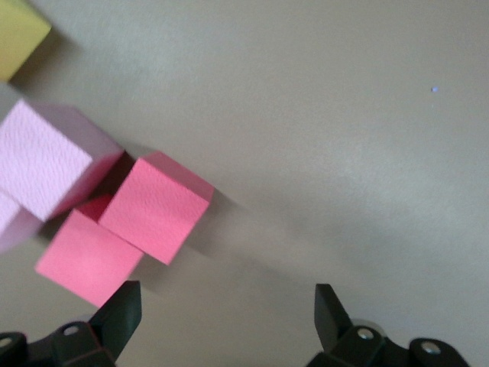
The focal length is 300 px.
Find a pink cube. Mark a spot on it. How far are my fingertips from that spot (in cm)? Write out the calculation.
Where the fingertips would meet: pixel (228, 298), depth ≈ 16.4 cm
Pink cube: pixel (46, 157), depth ≈ 20.3 cm
Ahead = object depth - fingertip depth = 20.3 - 16.4 = 3.9 cm
Right of the fingertips ≈ -12.8 cm
Down from the fingertips ≈ -8.2 cm
Distance = √(ahead² + right² + down²) = √(3.9² + (-12.8)² + (-8.2)²) = 15.7 cm
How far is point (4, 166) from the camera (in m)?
0.203
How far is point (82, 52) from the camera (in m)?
0.249
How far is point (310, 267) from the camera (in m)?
0.296
